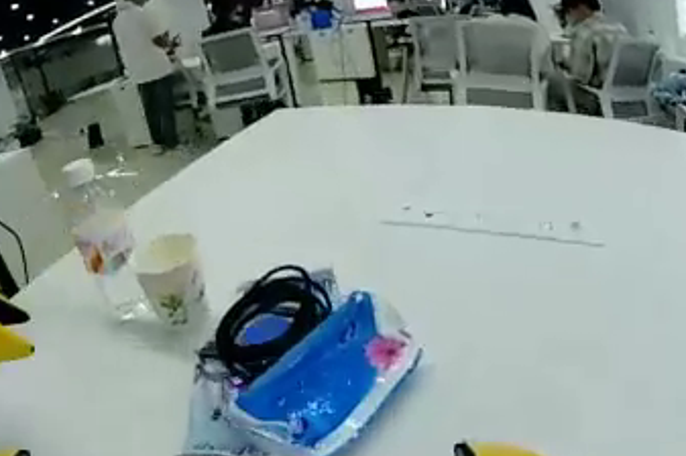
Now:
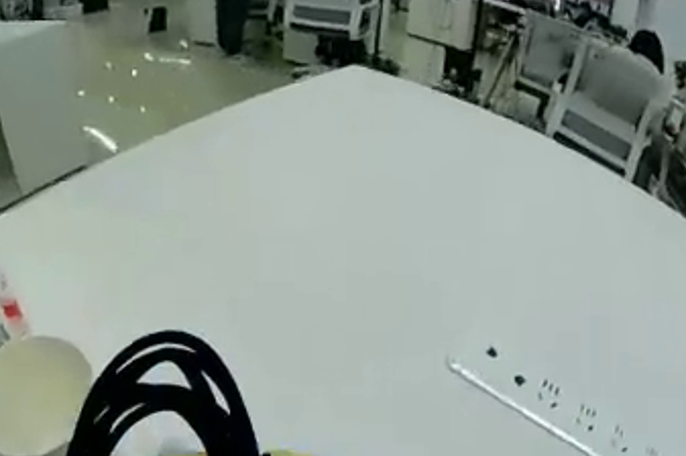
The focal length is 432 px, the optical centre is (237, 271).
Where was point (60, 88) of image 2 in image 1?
[37, 208]
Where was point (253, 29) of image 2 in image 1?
[183, 119]
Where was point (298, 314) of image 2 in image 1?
[286, 229]
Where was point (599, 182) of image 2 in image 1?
[476, 115]
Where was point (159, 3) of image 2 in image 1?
[92, 120]
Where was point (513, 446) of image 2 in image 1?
[437, 240]
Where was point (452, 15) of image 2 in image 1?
[351, 48]
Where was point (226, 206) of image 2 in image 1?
[222, 202]
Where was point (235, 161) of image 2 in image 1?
[217, 183]
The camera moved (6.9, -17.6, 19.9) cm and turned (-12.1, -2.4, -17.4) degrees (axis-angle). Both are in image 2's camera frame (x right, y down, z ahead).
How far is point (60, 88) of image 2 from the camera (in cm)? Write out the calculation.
Same point in image 1: (37, 208)
Lens distortion: too large to triangulate
Depth by eye ≈ 165.8 cm
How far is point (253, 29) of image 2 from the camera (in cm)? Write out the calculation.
Same point in image 1: (183, 119)
Lens distortion: too large to triangulate
Depth by eye ≈ 311.0 cm
